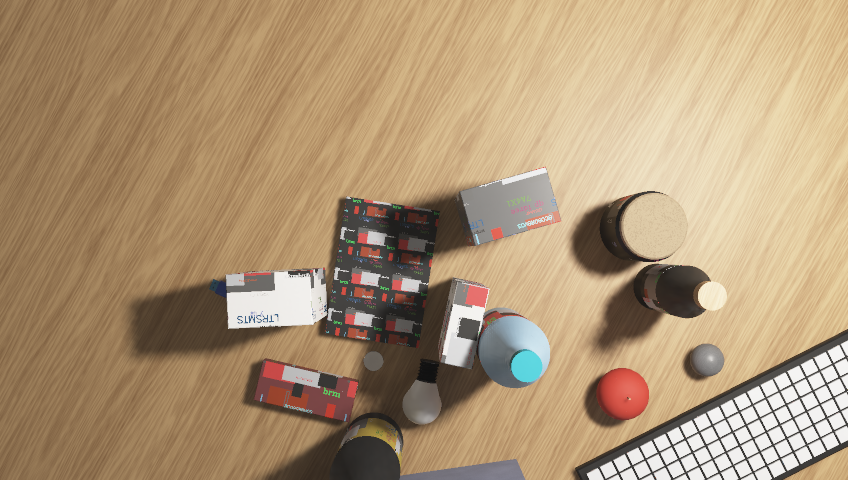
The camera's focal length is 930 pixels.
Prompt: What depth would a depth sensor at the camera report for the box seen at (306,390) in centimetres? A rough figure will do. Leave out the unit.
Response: 117

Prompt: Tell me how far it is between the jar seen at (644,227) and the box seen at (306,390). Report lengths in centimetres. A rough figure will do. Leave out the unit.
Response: 46

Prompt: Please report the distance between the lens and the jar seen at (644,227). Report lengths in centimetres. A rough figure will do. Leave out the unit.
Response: 107

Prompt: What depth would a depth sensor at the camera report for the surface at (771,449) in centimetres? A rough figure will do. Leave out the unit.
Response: 118

